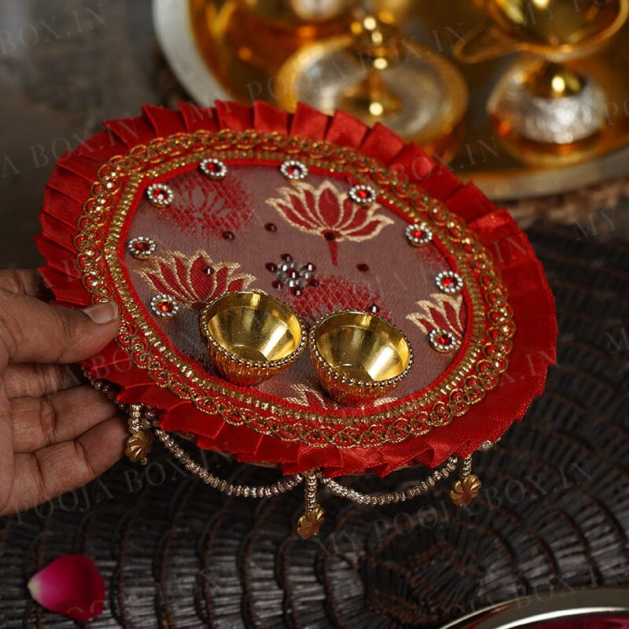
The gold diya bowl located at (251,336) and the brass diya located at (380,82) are 0.27 metres apart.
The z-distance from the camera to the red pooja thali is 0.53 metres.
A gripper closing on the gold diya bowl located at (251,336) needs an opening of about 0.04 metres.
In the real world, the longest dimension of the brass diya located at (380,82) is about 0.09 metres.
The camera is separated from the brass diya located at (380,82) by 0.73 metres.
